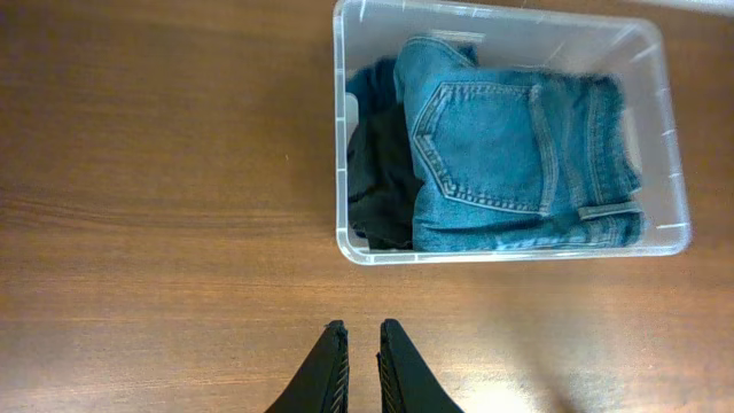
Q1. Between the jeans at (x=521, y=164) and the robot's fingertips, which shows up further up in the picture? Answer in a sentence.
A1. The jeans at (x=521, y=164) is further up in the picture.

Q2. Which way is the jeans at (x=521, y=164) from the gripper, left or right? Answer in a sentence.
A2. Aligning the TCP with the jeans at (x=521, y=164) requires a shift to the right.

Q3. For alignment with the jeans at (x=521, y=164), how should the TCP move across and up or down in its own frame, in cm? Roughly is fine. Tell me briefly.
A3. Move 16 cm right and 6 cm down.

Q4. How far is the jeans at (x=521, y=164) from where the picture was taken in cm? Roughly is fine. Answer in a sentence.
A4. From where the picture was taken, the jeans at (x=521, y=164) are about 38 cm away.

